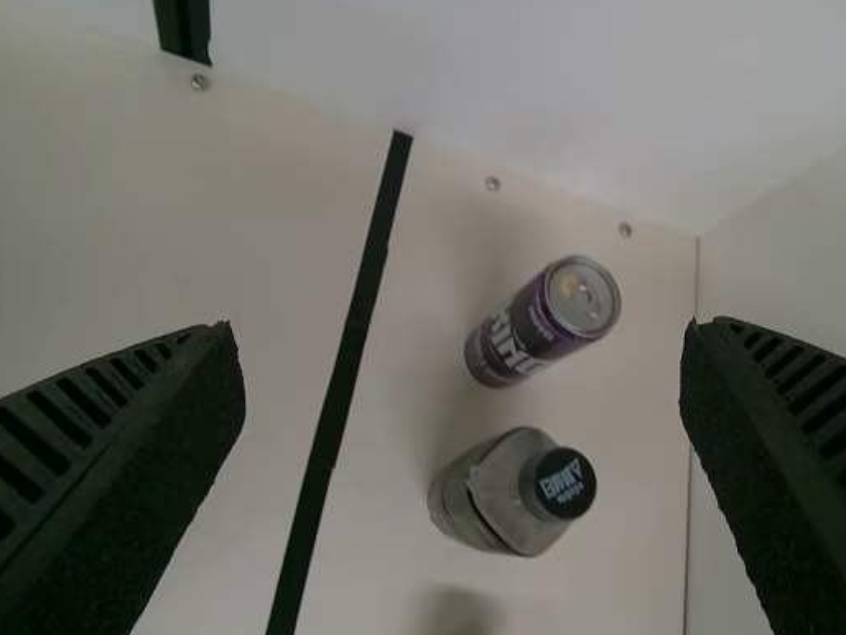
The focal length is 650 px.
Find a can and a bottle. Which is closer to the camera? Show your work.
Can: at (567, 306), depth ≈ 40.2 cm
Bottle: at (515, 491), depth ≈ 36.1 cm
Depths: 36.1 < 40.2
Answer: bottle
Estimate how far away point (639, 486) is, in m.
0.547
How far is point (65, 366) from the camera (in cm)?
41.9
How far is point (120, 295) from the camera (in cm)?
44.5
